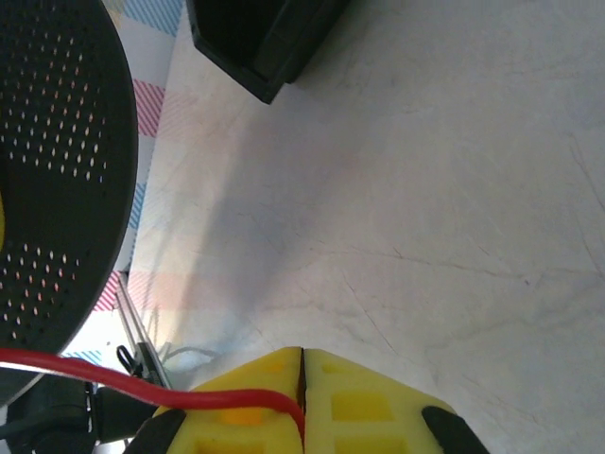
true distance pixel (x=395, y=140) to pixel (x=300, y=402)	17.5 cm.
pixel (x=300, y=402) depth from viewpoint	6.7 cm.
farther from viewpoint pixel (x=173, y=144) vs pixel (x=316, y=182)	Pixel (x=173, y=144).
range to pixel (x=457, y=324)	17.1 cm.
pixel (x=202, y=202) camera distance	42.6 cm.
viewer distance to pixel (x=395, y=140)	21.2 cm.
pixel (x=307, y=252) depth	26.4 cm.
line length pixel (x=457, y=324) to pixel (x=173, y=144)	47.5 cm.
